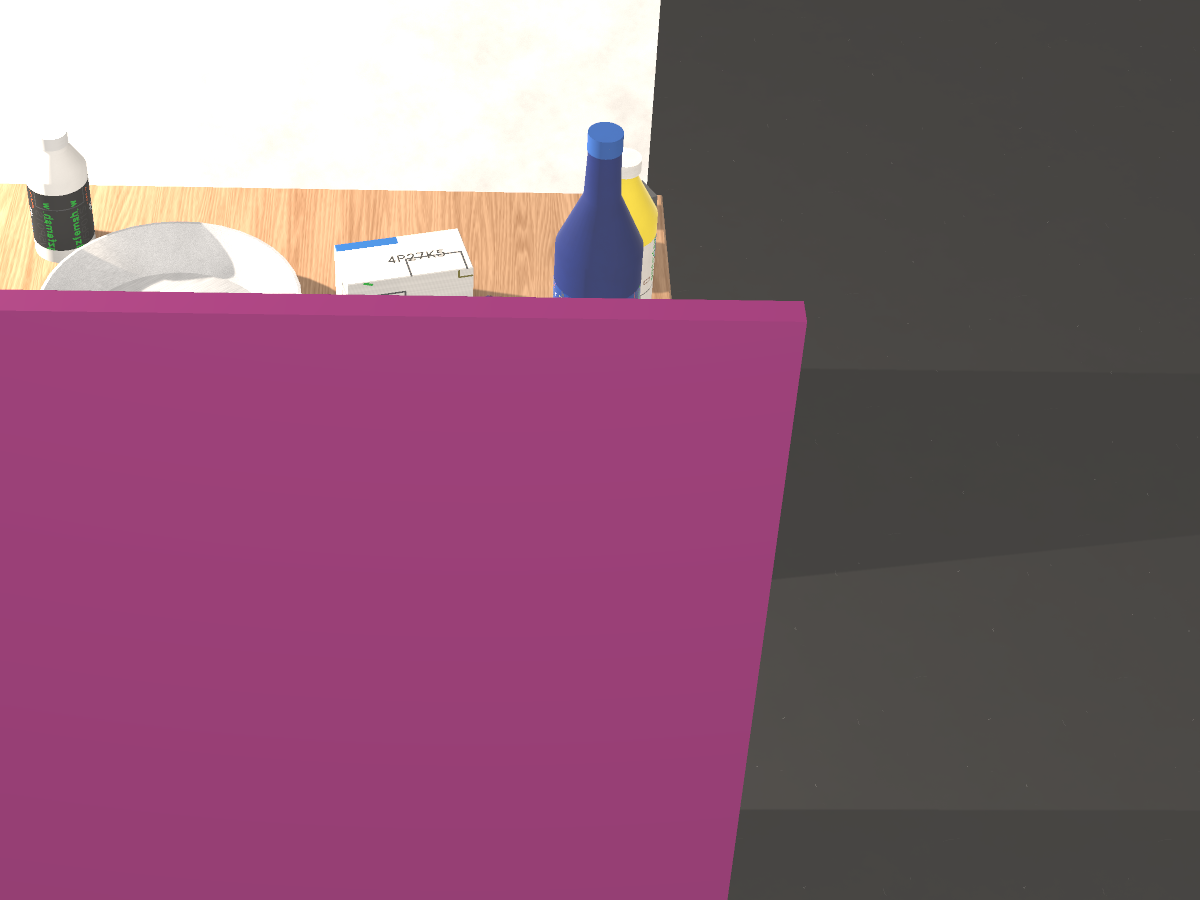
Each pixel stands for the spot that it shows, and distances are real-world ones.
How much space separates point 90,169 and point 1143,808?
4.960 feet

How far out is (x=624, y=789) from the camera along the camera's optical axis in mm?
1706

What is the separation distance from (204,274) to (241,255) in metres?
0.044

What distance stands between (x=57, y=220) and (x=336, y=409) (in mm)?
855

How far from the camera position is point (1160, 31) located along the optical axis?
169.20 inches

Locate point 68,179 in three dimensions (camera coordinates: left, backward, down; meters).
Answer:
(0.498, -2.177, -0.253)

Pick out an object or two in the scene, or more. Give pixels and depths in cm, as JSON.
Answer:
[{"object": "bottle", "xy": [58, 194], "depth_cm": 218.2}]

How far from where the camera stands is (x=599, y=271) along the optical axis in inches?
77.39

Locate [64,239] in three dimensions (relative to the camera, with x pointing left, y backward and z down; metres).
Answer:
(0.511, -2.217, -0.201)

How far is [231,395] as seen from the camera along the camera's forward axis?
4.707 ft

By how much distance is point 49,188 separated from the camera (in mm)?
2176

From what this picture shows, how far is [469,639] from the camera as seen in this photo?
5.221ft

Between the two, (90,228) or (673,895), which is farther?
(90,228)

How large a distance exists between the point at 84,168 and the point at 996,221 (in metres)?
2.007

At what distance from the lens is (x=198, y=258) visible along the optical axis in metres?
2.224

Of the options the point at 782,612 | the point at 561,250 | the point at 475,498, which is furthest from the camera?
the point at 782,612

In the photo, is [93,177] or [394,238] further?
[93,177]

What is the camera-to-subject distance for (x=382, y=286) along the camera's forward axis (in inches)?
83.93
